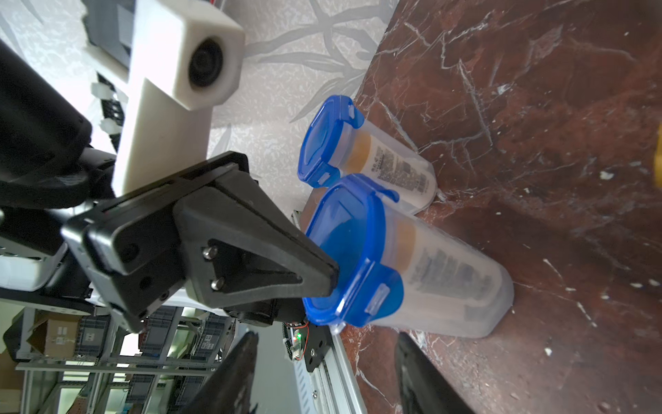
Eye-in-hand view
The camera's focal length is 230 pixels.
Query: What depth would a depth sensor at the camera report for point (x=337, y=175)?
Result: approximately 0.220 meters
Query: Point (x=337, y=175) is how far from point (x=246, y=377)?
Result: approximately 0.167 meters
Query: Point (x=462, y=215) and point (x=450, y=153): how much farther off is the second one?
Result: approximately 0.036 meters
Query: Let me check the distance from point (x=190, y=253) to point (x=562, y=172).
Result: approximately 0.258 meters
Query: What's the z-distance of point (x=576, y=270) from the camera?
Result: approximately 0.152 meters
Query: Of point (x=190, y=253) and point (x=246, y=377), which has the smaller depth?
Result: point (x=246, y=377)
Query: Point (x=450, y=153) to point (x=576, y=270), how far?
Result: approximately 0.154 meters
